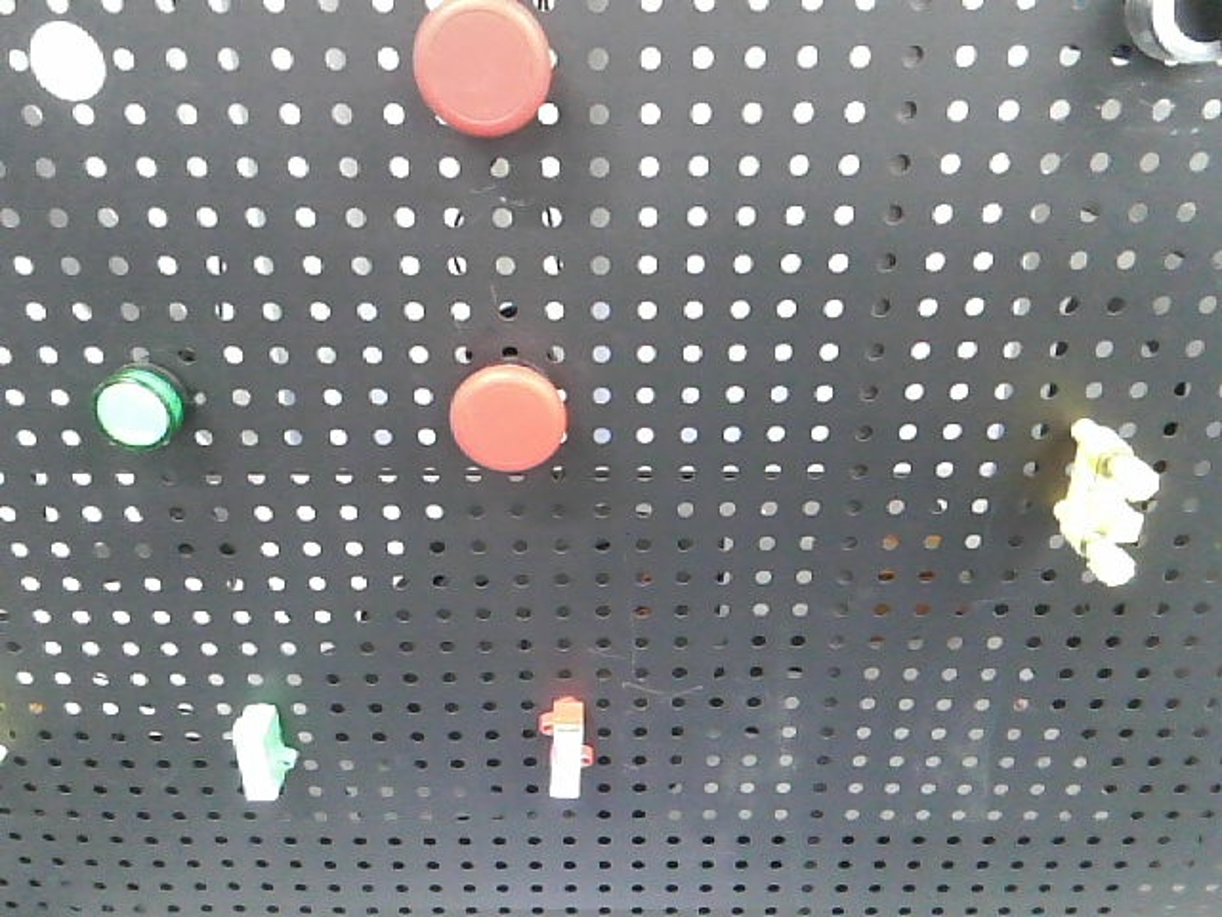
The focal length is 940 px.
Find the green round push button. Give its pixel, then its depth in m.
(140, 407), 0.320 m
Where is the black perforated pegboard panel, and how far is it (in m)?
(491, 457), 0.317 m
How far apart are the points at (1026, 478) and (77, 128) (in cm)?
34.5
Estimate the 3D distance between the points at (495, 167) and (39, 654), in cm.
27.4
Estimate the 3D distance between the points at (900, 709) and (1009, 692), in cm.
4.5
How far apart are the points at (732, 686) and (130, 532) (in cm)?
24.5
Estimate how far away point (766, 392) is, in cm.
33.0
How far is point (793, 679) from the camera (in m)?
0.390
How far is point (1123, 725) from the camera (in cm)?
40.0
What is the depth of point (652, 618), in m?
0.377
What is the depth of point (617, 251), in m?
0.310
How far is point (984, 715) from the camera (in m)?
0.398
